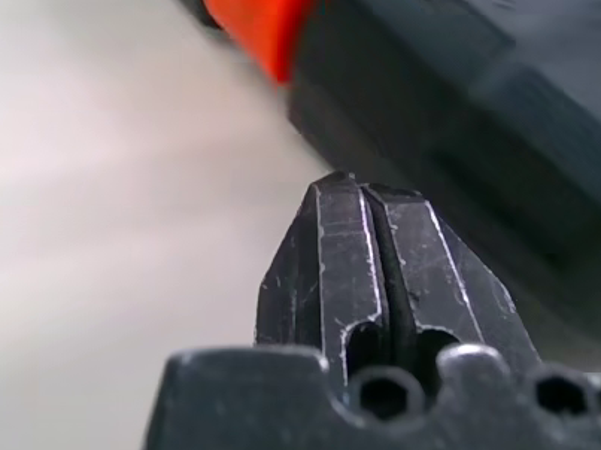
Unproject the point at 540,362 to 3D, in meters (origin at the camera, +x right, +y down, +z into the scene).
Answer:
(0.024, 0.014, 0.060)

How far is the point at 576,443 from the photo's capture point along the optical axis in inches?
1.82

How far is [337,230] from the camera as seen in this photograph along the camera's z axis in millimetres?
73

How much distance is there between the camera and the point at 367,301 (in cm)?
6.4

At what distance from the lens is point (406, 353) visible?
63mm

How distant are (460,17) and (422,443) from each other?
0.258 feet

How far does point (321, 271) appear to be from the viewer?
0.07 meters

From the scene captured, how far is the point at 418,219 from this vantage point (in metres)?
0.08

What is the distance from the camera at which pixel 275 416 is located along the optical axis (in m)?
0.05

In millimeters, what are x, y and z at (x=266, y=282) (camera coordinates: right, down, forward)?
(-4, 7, 75)

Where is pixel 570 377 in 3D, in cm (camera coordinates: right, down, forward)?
(2.4, 1.4, 5.3)

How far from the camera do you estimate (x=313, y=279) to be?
0.07m

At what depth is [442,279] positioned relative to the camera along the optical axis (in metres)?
0.07
